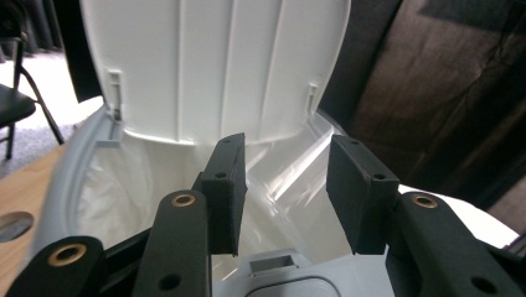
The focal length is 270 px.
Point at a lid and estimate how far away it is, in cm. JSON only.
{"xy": [213, 67], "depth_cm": 18.8}
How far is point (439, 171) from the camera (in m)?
1.223
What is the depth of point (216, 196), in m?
0.076
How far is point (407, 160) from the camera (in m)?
1.229
